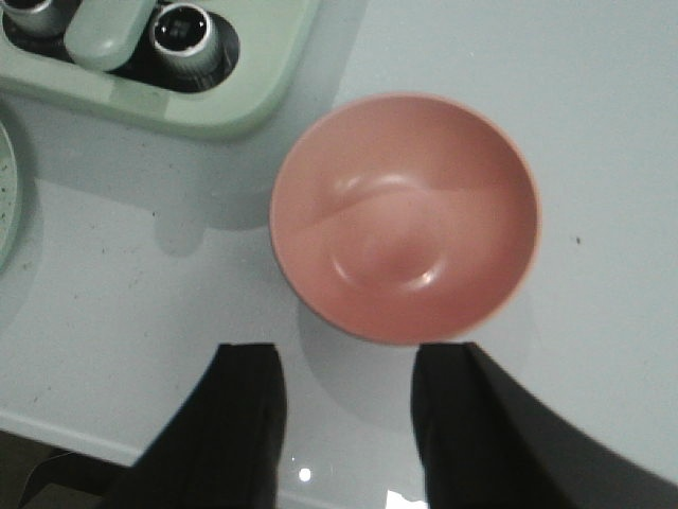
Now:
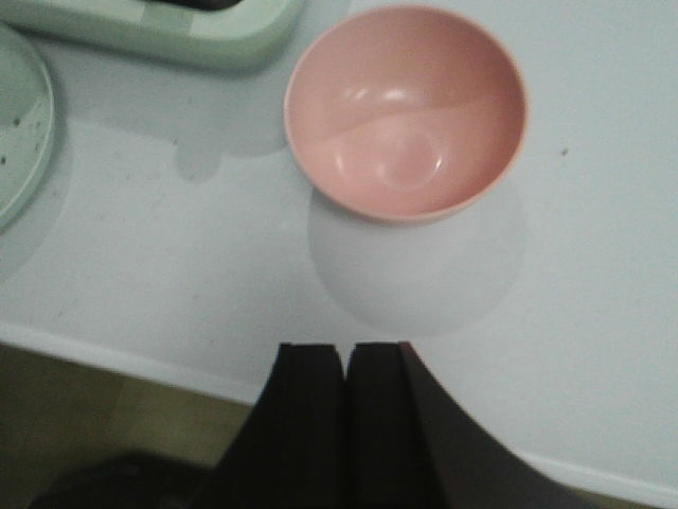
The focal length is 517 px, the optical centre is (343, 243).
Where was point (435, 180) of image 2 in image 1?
[429, 283]
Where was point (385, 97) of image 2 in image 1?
[381, 183]
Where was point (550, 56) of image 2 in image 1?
[568, 134]
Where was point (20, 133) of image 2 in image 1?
out of view
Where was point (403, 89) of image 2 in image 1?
[401, 176]
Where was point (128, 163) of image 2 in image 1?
[103, 235]
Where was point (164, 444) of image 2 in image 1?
hidden
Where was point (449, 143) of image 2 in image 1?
[447, 238]
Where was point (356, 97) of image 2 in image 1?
[349, 181]
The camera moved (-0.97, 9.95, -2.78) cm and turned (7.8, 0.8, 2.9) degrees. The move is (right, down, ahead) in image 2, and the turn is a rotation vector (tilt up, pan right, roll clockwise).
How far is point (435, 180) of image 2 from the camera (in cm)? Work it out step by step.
Same point in image 1: (429, 283)
Lens distortion: small
Without the rotation = (429, 283) rotated by (-7.8, -0.8, -2.9) degrees = (427, 350)
Shift in y = 350 - 180 = 170 px
Pixels from centre = 350 - 243 = 107 px
Depth = (focal length × move down - pixels from centre × move ahead) / shift = (517 × 9.95 - 107 × (-2.78)) / 170 = (5144.15 - (-297.46)) / 170 = 5441.61 / 170 = 32.0 cm
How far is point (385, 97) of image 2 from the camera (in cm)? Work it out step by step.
Same point in image 1: (381, 183)
Lens distortion: small
Without the rotation = (381, 183) rotated by (-7.8, -0.8, -2.9) degrees = (372, 252)
Shift in y = 252 - 97 = 155 px
Pixels from centre = 252 - 243 = 9 px
Depth = (focal length × move down - pixels from centre × move ahead) / shift = (517 × 9.95 - 9 × (-2.78)) / 155 = (5144.15 - (-25.02)) / 155 = 5169.17 / 155 = 33.3 cm
